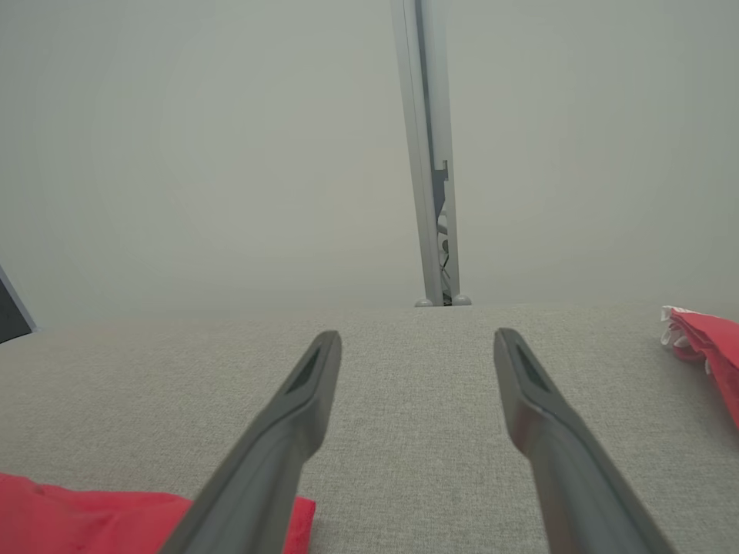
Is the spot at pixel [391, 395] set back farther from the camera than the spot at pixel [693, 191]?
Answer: No.
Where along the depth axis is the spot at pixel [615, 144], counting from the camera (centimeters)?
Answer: 58 centimetres.
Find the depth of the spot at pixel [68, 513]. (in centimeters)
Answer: 22 centimetres.
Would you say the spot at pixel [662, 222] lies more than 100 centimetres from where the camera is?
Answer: No.
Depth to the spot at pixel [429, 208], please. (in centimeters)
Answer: 70 centimetres.
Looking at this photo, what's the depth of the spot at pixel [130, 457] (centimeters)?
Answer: 30 centimetres.
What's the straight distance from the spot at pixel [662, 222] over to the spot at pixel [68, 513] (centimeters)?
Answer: 80 centimetres.
